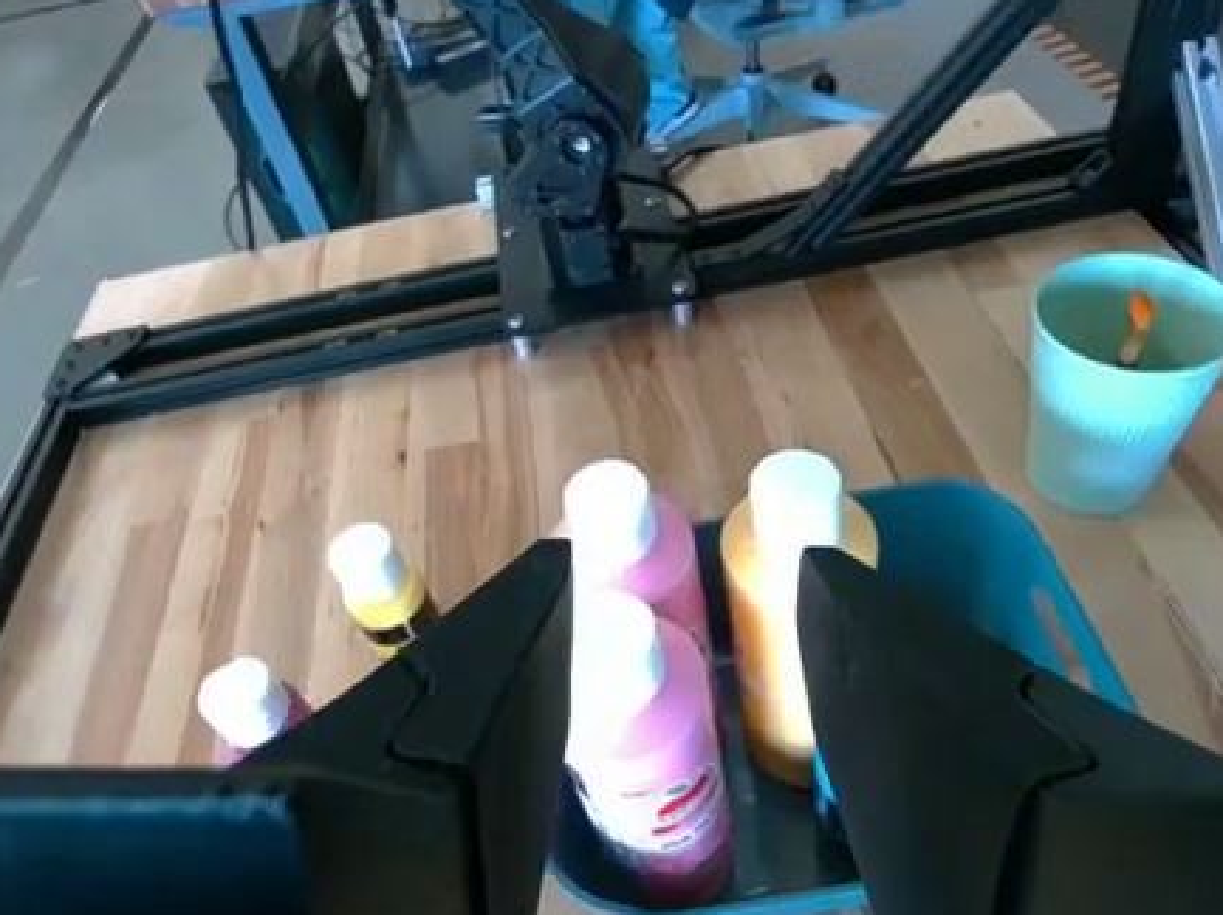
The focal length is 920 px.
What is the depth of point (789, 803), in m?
0.365
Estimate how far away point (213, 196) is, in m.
2.688
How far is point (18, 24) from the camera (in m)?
4.047
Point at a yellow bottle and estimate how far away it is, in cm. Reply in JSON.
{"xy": [388, 602], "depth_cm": 38.1}
